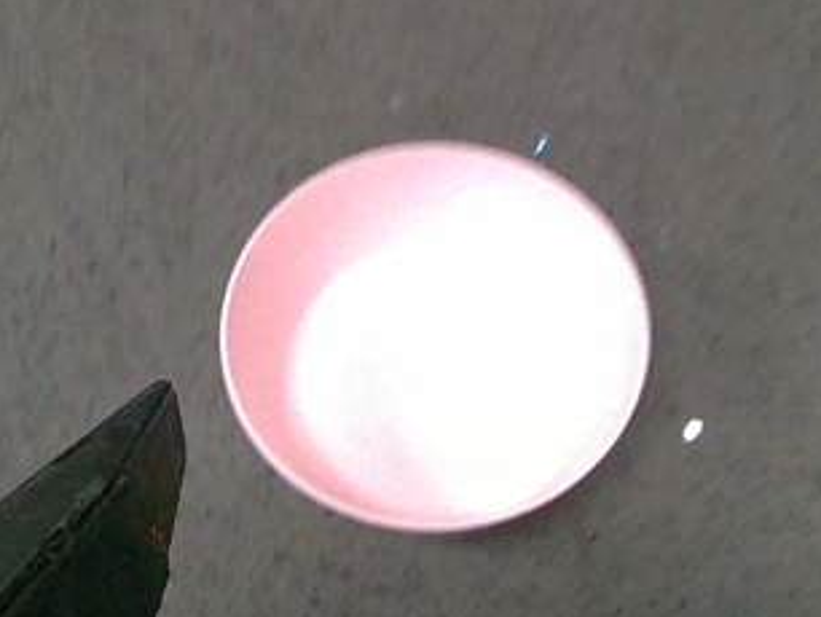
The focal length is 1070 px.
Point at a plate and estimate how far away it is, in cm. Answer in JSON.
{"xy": [435, 333], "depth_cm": 34.9}
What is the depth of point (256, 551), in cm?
30.7
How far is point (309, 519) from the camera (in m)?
0.31
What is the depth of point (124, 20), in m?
0.42
